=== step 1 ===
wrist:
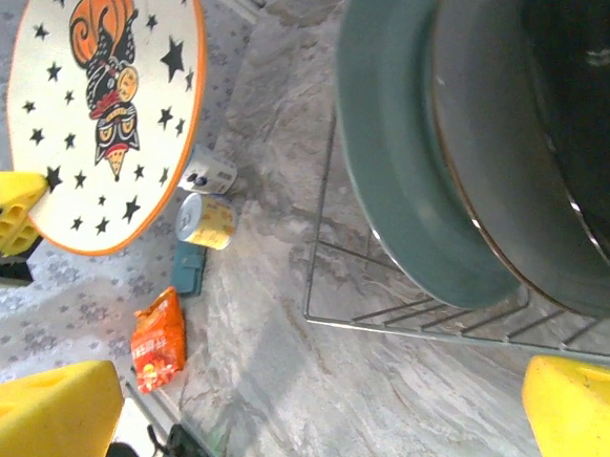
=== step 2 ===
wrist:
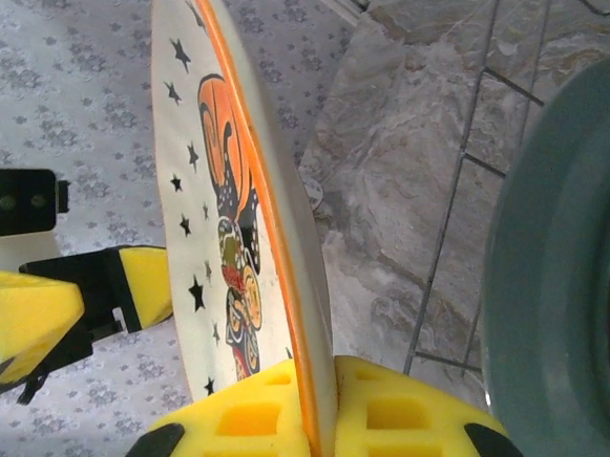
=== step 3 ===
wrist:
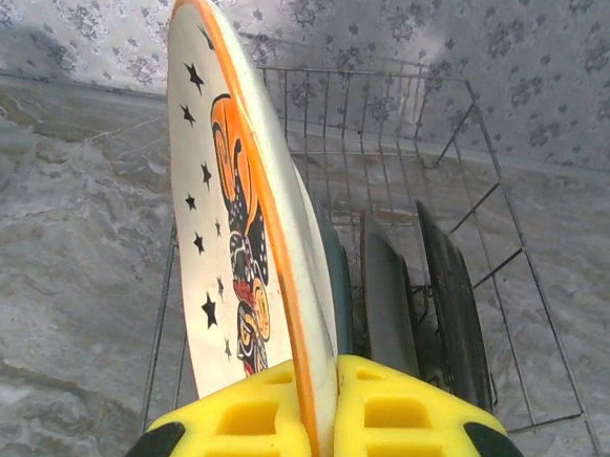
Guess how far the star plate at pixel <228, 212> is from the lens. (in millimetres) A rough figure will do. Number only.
173
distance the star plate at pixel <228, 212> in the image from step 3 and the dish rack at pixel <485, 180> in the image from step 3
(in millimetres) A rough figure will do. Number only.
483
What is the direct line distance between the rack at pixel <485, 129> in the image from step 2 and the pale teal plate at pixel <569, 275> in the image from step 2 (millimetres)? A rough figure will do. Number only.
323
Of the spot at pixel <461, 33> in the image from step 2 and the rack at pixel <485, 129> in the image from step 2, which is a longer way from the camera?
spot at pixel <461, 33> in the image from step 2
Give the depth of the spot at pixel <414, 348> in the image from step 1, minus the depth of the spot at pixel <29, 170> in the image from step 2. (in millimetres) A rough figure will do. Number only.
106
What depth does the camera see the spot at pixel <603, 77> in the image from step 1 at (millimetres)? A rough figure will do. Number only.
137
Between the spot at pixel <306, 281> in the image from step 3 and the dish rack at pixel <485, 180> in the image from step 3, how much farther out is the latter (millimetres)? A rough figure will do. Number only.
498
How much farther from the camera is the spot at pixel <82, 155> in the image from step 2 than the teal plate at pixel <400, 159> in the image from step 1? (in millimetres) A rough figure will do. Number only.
422
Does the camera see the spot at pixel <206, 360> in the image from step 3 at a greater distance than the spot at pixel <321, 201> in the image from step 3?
No
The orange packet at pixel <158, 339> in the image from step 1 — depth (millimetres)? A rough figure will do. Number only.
645
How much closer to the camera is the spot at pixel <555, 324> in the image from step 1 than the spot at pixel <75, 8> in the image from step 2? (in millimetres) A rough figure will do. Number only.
278
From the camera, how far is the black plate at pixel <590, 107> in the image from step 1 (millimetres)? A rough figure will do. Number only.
137
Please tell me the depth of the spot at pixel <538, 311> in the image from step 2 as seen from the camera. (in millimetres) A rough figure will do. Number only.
149
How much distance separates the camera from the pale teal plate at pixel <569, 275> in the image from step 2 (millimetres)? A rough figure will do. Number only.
149
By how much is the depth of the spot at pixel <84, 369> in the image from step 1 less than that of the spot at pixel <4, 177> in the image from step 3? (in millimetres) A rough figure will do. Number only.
438
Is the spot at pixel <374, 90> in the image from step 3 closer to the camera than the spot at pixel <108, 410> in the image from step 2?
Yes
